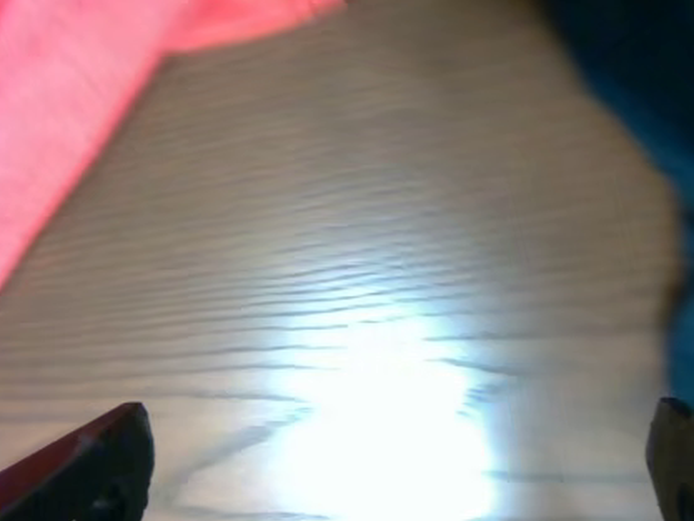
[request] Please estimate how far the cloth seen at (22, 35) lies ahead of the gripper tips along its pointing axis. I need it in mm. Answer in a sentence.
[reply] Counting only the direction the gripper points, the cloth seen at (22, 35) is ahead of the jaw tips by 170 mm.
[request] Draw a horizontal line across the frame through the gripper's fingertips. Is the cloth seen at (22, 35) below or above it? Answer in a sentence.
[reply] The cloth seen at (22, 35) appears above the gripper's fingertips in the frame.
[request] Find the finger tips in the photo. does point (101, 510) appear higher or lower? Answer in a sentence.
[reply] In the photo, point (101, 510) appears lower than the finger tips.
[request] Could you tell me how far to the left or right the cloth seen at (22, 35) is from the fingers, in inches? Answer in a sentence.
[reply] The side-to-side move that centers the gripper on the cloth seen at (22, 35) is 6.3 in left.
